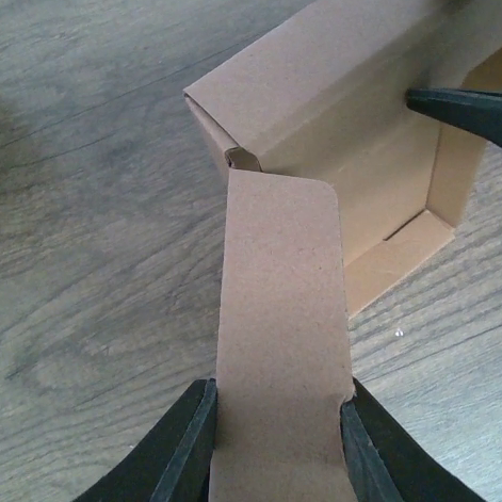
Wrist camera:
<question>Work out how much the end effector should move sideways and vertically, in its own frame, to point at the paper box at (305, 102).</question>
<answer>Right 0.8 centimetres, up 6.0 centimetres</answer>
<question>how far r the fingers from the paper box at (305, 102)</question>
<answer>Around 7.8 centimetres</answer>
